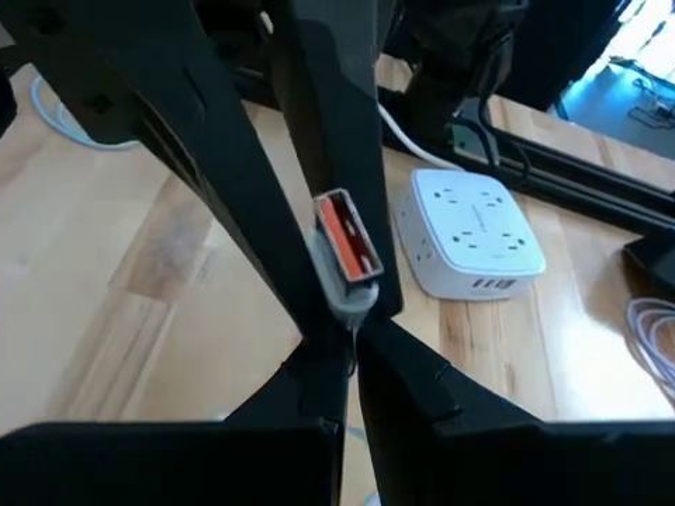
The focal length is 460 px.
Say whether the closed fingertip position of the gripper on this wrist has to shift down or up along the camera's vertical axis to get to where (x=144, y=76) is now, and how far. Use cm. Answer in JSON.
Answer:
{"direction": "up", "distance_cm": 4.6}

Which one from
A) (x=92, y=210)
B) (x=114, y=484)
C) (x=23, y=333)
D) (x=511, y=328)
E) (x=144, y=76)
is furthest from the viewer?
(x=511, y=328)

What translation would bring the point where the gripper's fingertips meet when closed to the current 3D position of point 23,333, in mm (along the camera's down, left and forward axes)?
(29, 185, 141)

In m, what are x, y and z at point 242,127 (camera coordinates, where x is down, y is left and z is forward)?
(-0.021, 0.016, 0.077)

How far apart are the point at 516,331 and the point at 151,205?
0.299m

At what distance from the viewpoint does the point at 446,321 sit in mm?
353

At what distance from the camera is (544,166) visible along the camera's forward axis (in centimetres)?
50.4

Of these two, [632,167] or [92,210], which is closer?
[92,210]

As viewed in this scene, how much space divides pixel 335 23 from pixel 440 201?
0.988ft

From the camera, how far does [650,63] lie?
346.4 cm

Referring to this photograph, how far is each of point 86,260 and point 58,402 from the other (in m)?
0.093

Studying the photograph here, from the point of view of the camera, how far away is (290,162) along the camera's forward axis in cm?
40.4

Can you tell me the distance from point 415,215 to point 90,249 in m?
0.238

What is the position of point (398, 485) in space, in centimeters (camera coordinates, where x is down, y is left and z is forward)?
(3.6, -0.9, 7.1)

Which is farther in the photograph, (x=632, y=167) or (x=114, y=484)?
(x=632, y=167)

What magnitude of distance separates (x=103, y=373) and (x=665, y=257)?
45.8 centimetres

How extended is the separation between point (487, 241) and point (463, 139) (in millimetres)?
150

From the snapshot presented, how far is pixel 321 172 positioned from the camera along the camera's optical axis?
0.278 feet

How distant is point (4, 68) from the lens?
4.27 inches

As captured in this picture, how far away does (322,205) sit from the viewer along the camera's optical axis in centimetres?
8.0

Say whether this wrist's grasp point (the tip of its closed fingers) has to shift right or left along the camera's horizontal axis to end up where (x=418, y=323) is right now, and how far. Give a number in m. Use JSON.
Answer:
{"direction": "right", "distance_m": 0.054}

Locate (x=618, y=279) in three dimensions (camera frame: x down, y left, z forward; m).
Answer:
(0.025, -0.270, 0.450)

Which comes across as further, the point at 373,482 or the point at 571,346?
the point at 571,346

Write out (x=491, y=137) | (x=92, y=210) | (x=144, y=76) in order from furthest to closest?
(x=491, y=137) → (x=92, y=210) → (x=144, y=76)

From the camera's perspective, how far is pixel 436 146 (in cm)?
45.8

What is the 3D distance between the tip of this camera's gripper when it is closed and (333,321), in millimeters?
19

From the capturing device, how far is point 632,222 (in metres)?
0.499
